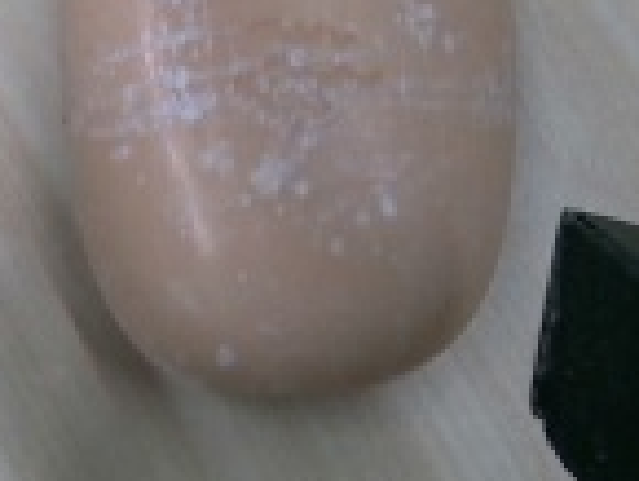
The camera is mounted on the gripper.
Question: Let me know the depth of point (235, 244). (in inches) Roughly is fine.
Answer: 4 inches

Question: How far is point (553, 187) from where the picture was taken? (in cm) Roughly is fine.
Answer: 15 centimeters

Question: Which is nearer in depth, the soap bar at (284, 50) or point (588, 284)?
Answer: Point (588, 284)

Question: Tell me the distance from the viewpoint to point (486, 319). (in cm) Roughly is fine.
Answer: 15 centimeters

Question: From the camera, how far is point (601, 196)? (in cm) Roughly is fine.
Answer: 15 centimeters

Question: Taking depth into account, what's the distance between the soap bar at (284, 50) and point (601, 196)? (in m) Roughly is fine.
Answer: 0.06 meters

